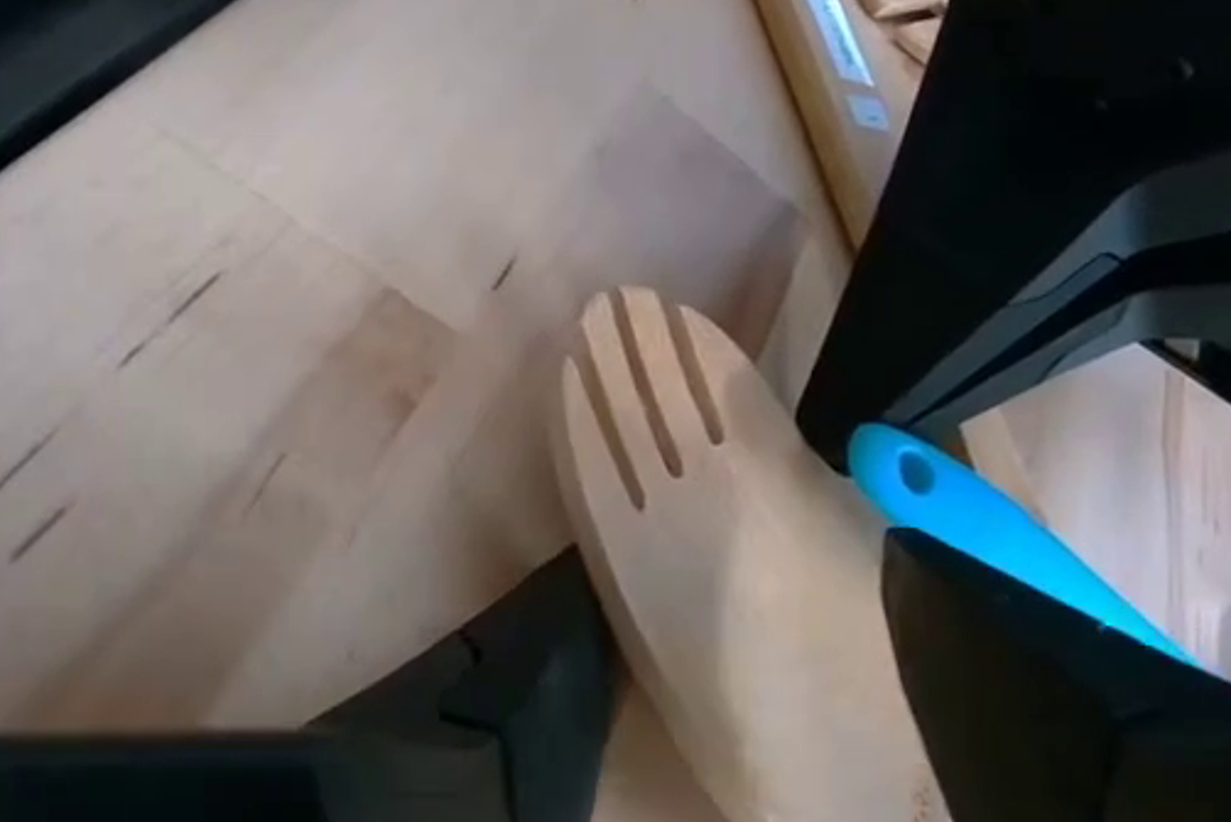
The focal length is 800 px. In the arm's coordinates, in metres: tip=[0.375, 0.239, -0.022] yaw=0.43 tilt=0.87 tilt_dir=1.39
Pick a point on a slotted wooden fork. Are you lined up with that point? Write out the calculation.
Slotted wooden fork: pixel (712, 555)
Going straight down, the gripper lands at: (765, 554)
Gap right in the picture ~ -0.012 m
Gap up in the picture ~ -0.001 m
Picture right, in the arm's axes = (cos(yaw), sin(yaw)) = (cos(0.43), sin(0.43)) = (0.909, 0.417)
Picture up, in the arm's axes = (-sin(yaw), cos(yaw)) = (-0.417, 0.909)
Move = gap right * picture right + gap up * picture up = -0.012 * (0.909, 0.417) + (-0.001) * (-0.417, 0.909) = (-0.010, -0.006) m
Goal = tip + move = (0.375, 0.239) + (-0.010, -0.006) = (0.365, 0.233) m
Distance to move = sqrt((-0.010)**2 + (-0.006)**2) = 0.012 m
Lined up (within 0.02 m)? 0.012 < 0.02, so yes
